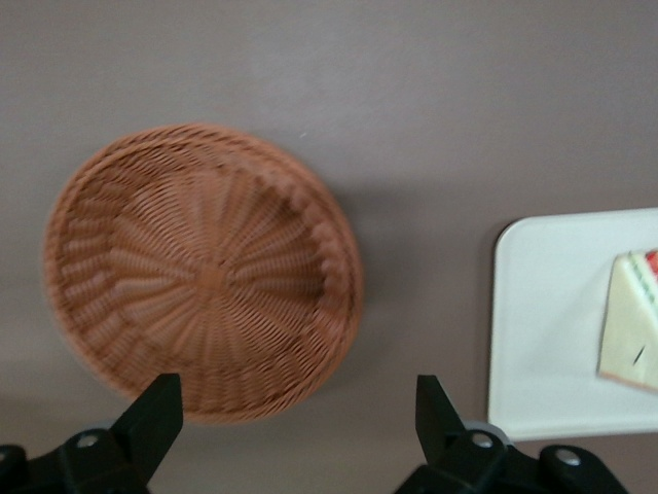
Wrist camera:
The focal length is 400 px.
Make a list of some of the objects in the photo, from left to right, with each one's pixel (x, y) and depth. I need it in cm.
1. brown wicker basket: [210, 255]; 39.8 cm
2. white tray: [552, 274]; 41.8 cm
3. cake slice: [629, 345]; 42.7 cm

